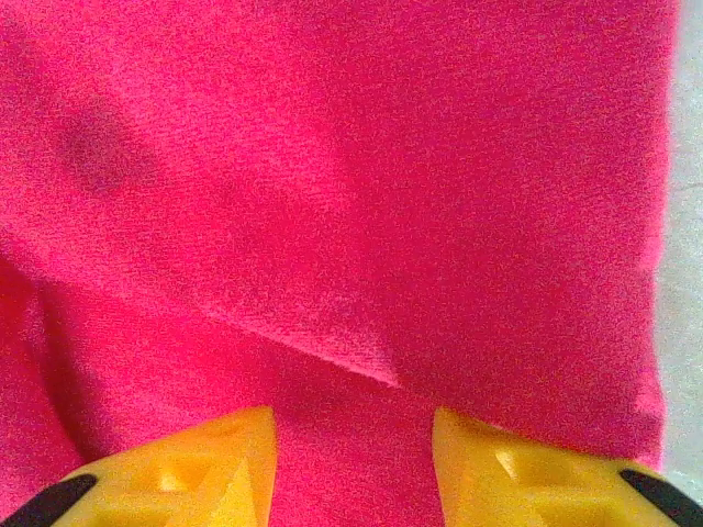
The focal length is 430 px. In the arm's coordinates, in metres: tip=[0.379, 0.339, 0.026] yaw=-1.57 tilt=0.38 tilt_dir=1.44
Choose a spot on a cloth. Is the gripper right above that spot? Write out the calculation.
Cloth: pixel (320, 351)
Spot straight below the gripper: (357, 419)
Gap right in the image ≈ -0.006 m
Gap up in the image ≈ 0.019 m
Image right, in the arm's axes = (cos(yaw), sin(yaw)) = (cos(-1.57), sin(-1.57)) = (0.001, -1.000)
Image up, in the arm's axes = (-sin(yaw), cos(yaw)) = (1.000, 0.001)
Move = gap right × image right + gap up × image up = -0.006 × (0.001, -1.000) + 0.019 × (1.000, 0.001) = (0.019, 0.006) m
Goal = tip + move = (0.379, 0.339) + (0.019, 0.006) = (0.398, 0.345) m
Length of the move = √(0.019² + 0.006²) = 0.01992 m
Lined up (within 0.02 m)? 0.01992 < 0.02, so yes
